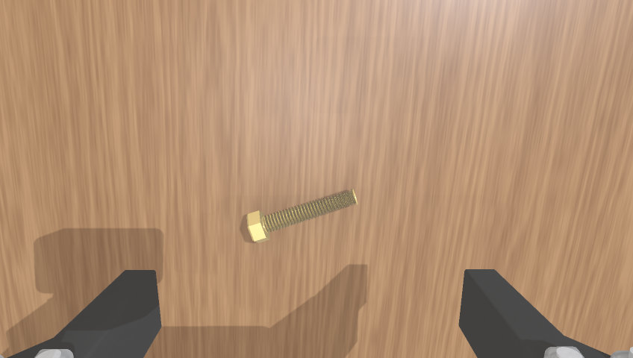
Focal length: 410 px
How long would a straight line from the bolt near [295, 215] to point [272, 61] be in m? 0.065 m.
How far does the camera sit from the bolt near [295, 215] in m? 0.176 m.
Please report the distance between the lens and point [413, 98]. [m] 0.175 m.
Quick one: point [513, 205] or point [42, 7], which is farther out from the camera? Point [513, 205].
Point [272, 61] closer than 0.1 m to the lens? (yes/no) No.
